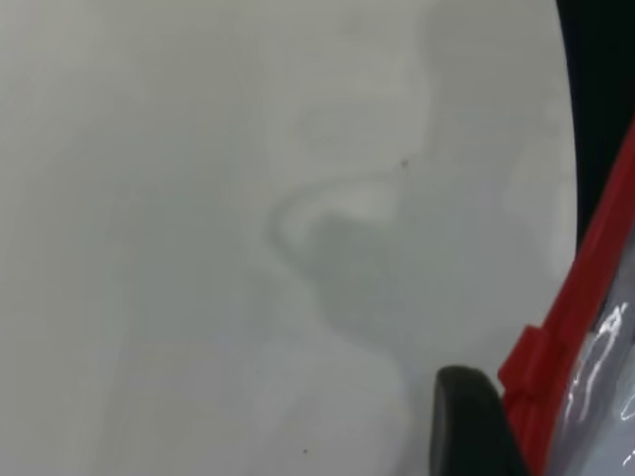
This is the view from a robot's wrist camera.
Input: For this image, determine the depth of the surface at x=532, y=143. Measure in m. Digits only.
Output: 0.353
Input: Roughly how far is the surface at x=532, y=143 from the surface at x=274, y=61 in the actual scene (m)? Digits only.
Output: 0.131
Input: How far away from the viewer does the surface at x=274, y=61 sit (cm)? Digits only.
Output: 38.1
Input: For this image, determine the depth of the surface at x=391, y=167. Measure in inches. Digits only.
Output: 13.8
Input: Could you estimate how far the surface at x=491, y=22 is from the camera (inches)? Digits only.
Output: 15.4
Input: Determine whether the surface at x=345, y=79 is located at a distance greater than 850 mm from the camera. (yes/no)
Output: no
